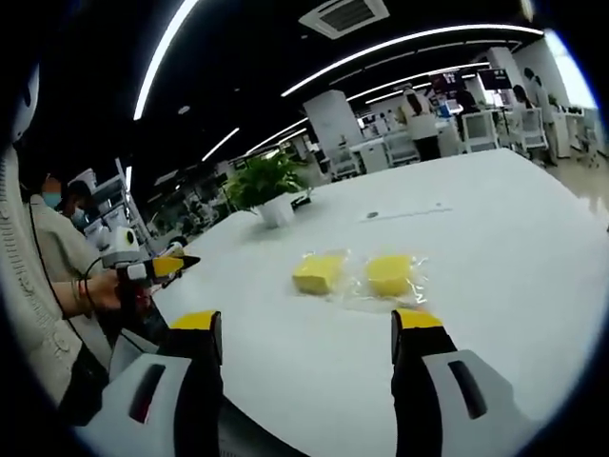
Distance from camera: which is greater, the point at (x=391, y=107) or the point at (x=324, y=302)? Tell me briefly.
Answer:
That would be the point at (x=391, y=107).
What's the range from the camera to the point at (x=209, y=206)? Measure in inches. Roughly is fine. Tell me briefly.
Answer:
The camera is 212 inches from the point at (x=209, y=206).
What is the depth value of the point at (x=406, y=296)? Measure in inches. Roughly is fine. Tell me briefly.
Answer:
I'd say 11 inches.
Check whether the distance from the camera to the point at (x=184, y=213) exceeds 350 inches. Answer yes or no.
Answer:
no
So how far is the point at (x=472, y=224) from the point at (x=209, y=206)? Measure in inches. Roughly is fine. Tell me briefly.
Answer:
I'd say 236 inches.
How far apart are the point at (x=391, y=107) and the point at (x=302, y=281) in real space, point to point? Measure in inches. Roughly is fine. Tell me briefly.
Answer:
Approximately 255 inches.
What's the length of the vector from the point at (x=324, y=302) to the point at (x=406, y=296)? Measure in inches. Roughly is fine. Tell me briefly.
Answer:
roughly 6 inches
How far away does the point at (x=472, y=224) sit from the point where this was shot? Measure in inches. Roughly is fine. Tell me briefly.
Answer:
Looks like 13 inches.
